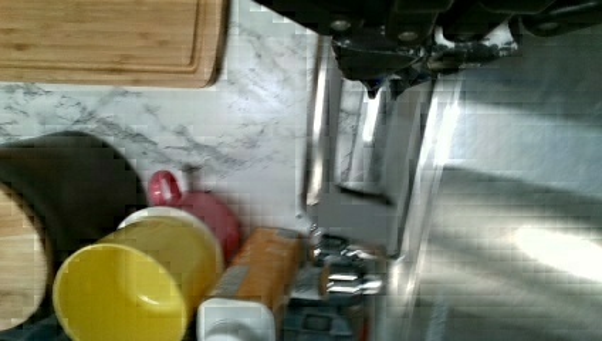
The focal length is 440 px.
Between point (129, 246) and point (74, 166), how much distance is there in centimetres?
14.5

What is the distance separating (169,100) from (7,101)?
0.632 feet

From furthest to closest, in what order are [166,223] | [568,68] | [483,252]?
1. [166,223]
2. [483,252]
3. [568,68]

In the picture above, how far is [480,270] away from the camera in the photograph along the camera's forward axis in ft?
0.836

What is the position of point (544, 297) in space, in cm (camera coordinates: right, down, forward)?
(13.6, 7.5, 25.2)

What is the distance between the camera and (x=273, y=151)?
1.542ft

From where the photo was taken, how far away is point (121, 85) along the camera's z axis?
475 millimetres

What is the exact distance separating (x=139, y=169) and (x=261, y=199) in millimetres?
142

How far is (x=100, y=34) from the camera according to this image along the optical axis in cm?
44.7

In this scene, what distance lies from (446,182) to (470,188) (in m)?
0.014

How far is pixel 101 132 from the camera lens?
0.491m

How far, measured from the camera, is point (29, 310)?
0.364m

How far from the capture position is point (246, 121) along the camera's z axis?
46.7cm

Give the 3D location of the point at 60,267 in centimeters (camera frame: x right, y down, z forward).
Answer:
(-20.5, 8.4, 36.5)

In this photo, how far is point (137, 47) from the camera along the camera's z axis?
17.53 inches

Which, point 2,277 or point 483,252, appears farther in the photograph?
point 2,277

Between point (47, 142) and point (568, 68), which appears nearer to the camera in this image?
point (568, 68)

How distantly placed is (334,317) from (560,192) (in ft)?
0.988

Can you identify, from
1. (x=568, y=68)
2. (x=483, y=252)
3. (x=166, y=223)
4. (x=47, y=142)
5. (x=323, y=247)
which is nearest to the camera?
(x=568, y=68)

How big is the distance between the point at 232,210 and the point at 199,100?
0.126m

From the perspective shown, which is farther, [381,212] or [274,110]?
[274,110]

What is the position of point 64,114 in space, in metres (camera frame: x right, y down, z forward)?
(-0.272, -0.058, 0.492)

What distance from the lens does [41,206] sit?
0.360 meters
